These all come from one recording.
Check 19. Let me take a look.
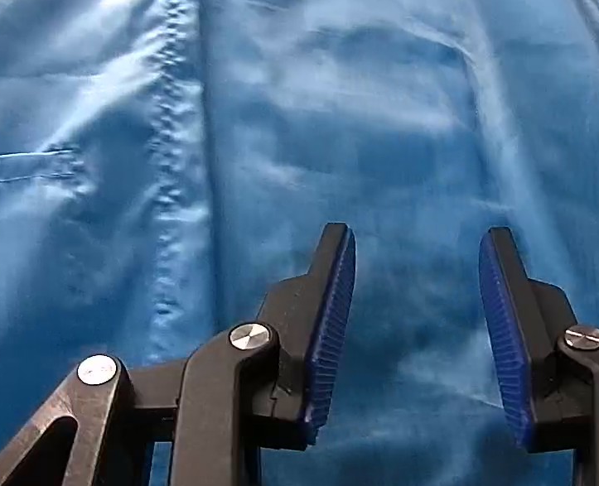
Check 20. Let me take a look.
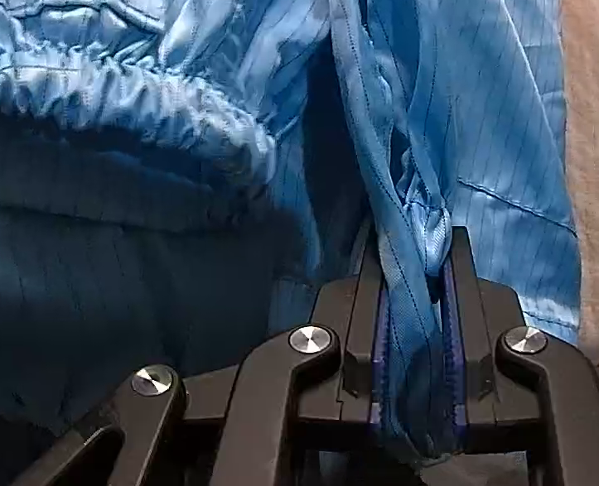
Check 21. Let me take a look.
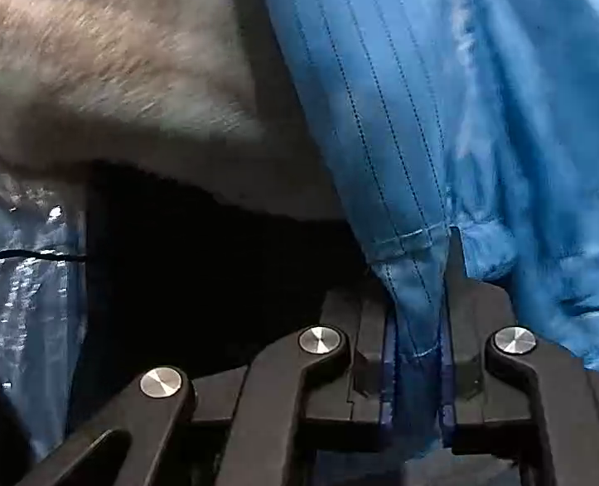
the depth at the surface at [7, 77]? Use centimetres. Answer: About 12 cm
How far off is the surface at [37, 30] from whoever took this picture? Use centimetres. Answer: About 12 cm
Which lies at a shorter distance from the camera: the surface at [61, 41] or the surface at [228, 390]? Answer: The surface at [228, 390]
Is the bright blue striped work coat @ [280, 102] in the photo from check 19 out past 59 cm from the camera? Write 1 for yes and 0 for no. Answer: 0
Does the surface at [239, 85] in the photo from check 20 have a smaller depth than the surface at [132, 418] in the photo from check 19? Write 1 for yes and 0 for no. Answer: 0
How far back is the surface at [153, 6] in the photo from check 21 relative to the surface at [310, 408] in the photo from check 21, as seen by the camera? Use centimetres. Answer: About 6 cm
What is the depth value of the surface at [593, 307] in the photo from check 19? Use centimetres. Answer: About 24 cm
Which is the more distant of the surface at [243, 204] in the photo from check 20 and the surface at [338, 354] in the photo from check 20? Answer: The surface at [243, 204] in the photo from check 20
